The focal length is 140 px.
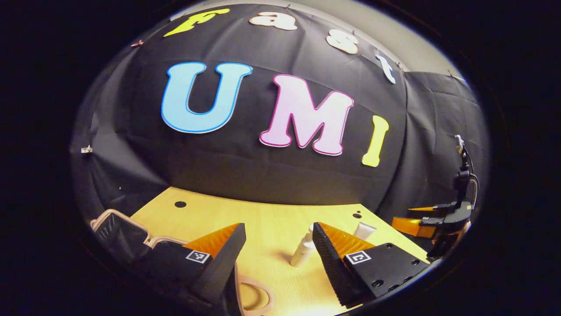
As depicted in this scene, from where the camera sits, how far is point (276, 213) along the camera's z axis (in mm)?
579

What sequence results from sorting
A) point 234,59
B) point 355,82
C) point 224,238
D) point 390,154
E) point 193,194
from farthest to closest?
point 390,154, point 193,194, point 355,82, point 234,59, point 224,238

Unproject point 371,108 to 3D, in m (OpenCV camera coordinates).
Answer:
(0.450, -0.298, 0.544)

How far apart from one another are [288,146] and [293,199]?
0.297 m

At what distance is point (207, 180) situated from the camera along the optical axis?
54.6cm

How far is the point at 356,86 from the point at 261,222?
2.597 ft

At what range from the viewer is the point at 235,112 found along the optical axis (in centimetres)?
44.3

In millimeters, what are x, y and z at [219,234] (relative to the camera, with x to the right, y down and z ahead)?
(-55, 75, 104)

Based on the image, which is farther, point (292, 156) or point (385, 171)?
point (385, 171)

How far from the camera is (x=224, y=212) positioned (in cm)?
50.7

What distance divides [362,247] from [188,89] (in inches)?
23.94

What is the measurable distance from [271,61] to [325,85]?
24.3 cm

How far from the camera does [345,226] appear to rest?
0.513 meters

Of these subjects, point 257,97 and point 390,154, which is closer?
point 257,97

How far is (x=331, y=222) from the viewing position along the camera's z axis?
0.541 meters

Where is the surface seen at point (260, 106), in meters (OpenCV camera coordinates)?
(-0.069, -0.218, 0.455)

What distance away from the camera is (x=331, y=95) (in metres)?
0.484

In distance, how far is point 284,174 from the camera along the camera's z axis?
1.887 ft

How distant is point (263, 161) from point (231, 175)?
15.2cm

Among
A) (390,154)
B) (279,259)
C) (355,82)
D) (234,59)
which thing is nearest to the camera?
(279,259)

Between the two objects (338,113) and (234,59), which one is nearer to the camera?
(234,59)

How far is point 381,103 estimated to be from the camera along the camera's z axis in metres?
0.554

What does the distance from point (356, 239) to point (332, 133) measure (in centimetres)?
51.3
